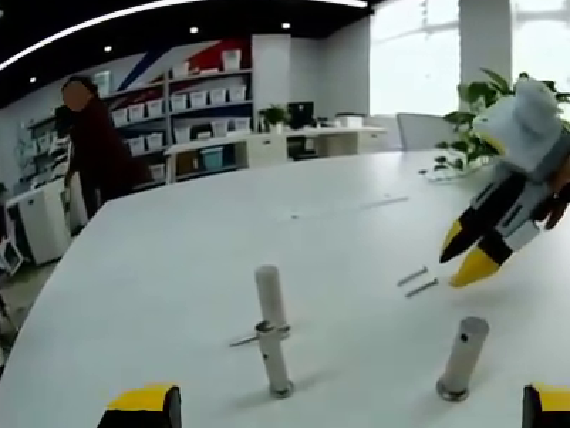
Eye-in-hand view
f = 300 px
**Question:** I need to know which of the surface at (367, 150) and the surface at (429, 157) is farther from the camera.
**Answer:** the surface at (367, 150)

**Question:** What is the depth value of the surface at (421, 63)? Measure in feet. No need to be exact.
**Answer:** about 10ft

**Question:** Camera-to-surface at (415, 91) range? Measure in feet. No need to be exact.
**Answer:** about 11ft

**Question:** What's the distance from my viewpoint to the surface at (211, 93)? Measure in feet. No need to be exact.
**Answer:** about 16ft

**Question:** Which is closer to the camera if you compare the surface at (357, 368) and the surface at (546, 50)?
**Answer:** the surface at (357, 368)

